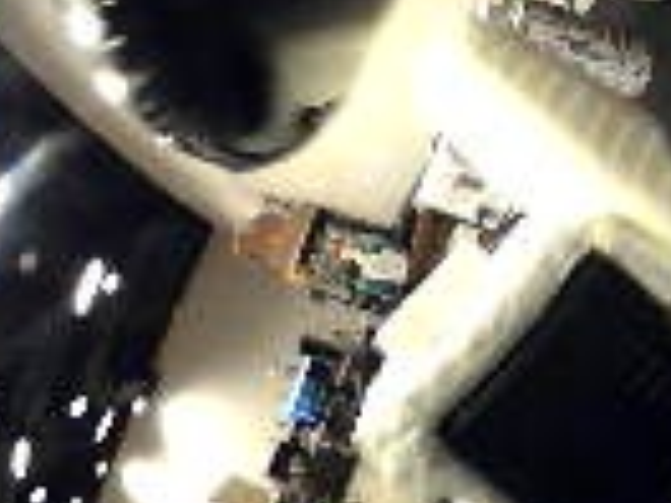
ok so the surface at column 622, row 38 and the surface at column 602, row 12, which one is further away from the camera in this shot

The more distant is the surface at column 602, row 12.

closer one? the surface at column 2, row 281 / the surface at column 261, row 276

The surface at column 2, row 281 sits closer.

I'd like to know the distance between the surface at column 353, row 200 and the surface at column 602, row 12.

approx 176 centimeters

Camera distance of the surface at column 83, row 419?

I'd say 449 centimeters.

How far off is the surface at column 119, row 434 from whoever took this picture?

The camera is 536 centimeters from the surface at column 119, row 434.

